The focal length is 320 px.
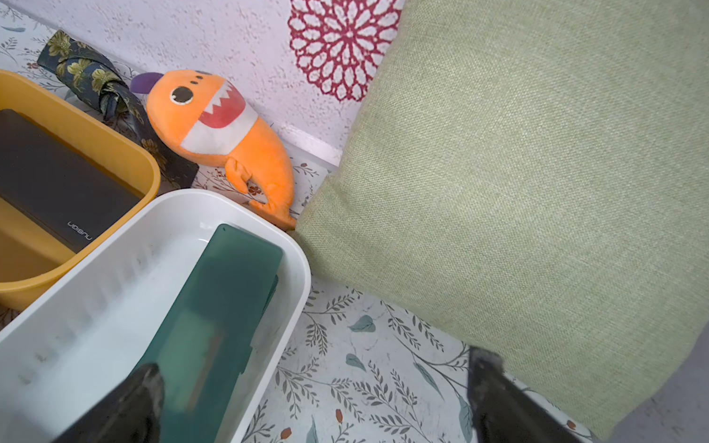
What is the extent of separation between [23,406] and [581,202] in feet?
1.464

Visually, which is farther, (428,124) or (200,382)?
(428,124)

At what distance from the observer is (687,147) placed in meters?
0.276

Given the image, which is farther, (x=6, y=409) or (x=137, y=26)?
(x=137, y=26)

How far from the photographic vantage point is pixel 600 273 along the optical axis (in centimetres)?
30.0

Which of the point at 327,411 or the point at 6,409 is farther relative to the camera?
the point at 327,411

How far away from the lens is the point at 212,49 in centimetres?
45.5

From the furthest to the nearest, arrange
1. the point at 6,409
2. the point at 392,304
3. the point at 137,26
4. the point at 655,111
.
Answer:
1. the point at 137,26
2. the point at 392,304
3. the point at 655,111
4. the point at 6,409

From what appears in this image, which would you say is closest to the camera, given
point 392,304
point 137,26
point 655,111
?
point 655,111

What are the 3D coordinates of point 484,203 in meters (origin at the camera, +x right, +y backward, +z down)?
(0.110, -0.289, -0.016)

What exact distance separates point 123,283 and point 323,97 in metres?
0.350

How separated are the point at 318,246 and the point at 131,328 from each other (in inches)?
7.46

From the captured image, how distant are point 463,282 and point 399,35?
23.1 centimetres

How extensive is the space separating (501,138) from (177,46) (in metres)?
0.484

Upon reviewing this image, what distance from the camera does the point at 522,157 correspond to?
0.277m

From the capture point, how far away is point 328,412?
0.974 ft

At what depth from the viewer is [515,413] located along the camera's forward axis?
8.2 centimetres

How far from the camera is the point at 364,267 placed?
34.0 centimetres

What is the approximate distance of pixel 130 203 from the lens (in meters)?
0.293

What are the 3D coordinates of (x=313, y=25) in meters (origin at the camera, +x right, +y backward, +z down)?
(-0.057, -0.413, -0.249)

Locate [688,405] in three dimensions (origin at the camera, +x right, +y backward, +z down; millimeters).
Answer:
(344, -389, 177)

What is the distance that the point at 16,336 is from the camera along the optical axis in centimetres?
18.3

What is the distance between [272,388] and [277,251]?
0.377 ft
